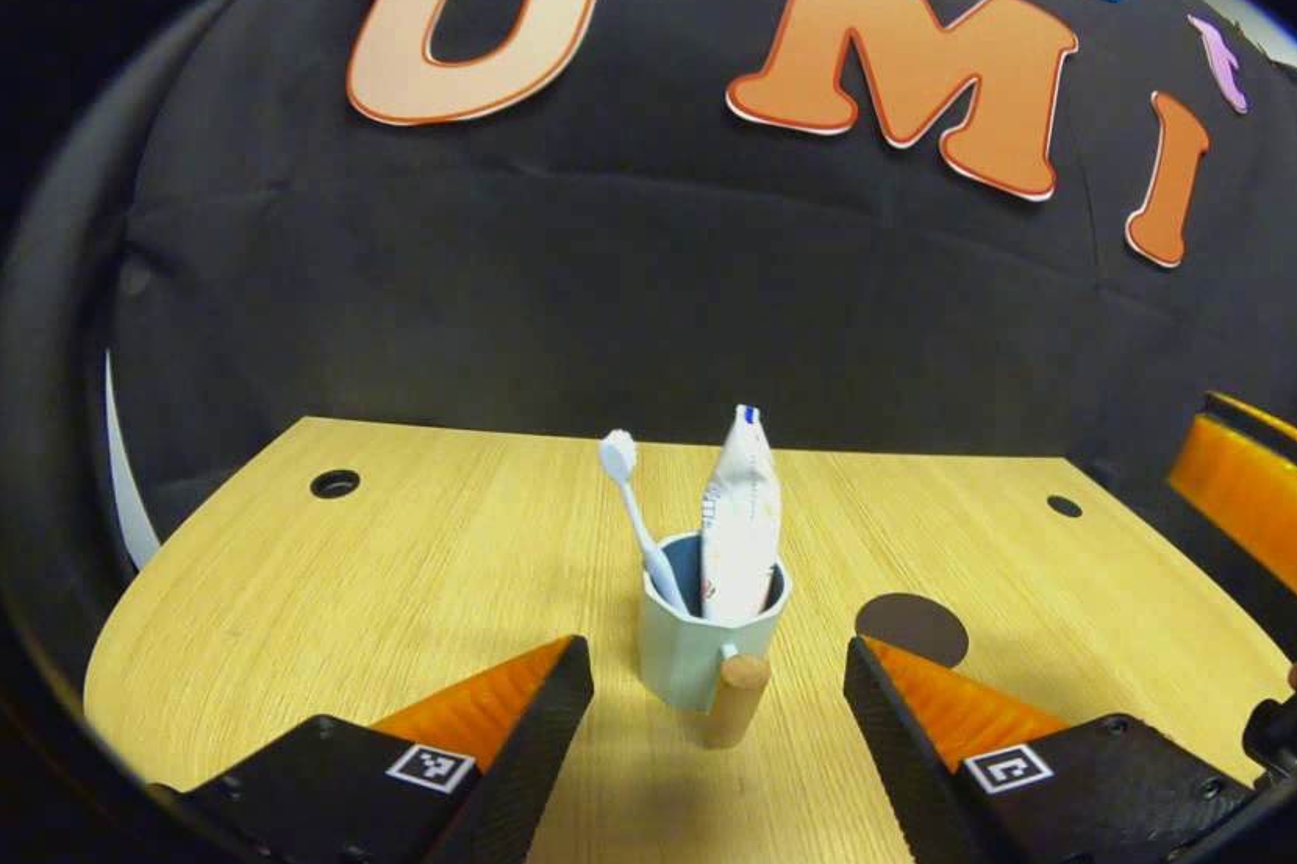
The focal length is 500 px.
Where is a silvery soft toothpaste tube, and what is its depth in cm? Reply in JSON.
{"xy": [744, 496], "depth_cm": 23.6}
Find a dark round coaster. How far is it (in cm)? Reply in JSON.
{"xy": [903, 621], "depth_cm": 36.0}
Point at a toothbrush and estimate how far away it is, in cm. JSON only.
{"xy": [619, 449], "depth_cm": 23.4}
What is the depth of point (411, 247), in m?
0.422
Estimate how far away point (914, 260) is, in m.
0.491
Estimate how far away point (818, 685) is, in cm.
29.5
